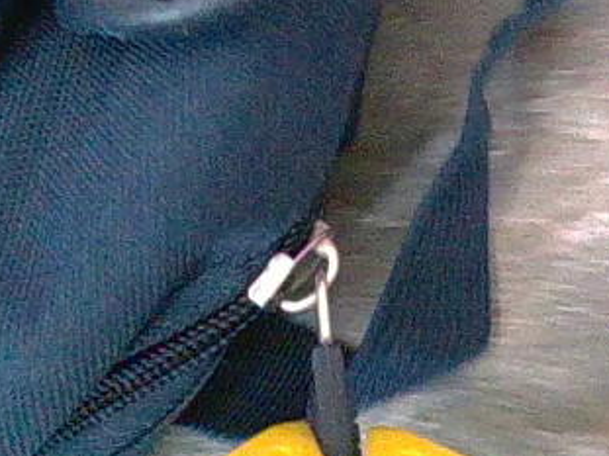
How far off is the point at (570, 181) from whoever took this picture?
(A) 84.9 centimeters (B) 44.2 centimeters (C) 23.0 centimeters (D) 11.9 centimeters
(D)
Give me the depth of the point at (47, 94).
(A) 8.9 centimeters (B) 15.9 centimeters
(A)
I'd like the distance from the camera to the point at (81, 40).
(A) 5.6 centimeters (B) 8.8 centimeters
(B)
What depth would a depth sensor at the camera report for the point at (218, 139)?
(A) 8.8 centimeters (B) 32.1 centimeters (C) 16.8 centimeters (D) 61.4 centimeters
(A)
Depth estimate for the point at (108, 451), please.
(A) 10.5 centimeters (B) 6.3 centimeters (C) 3.8 centimeters
(A)
Say the depth of the point at (435, 118).
(A) 3.0 centimeters (B) 1.5 centimeters (C) 12.9 centimeters (D) 6.3 centimeters
(C)
Q: distance between the point at (570, 181) and the point at (108, 451)?
(A) 15.6 centimeters (B) 30.9 centimeters (C) 7.9 centimeters
(C)
Tell me the distance between the camera and the point at (482, 24).
(A) 12.8 centimeters (B) 6.3 centimeters (C) 9.0 centimeters
(A)
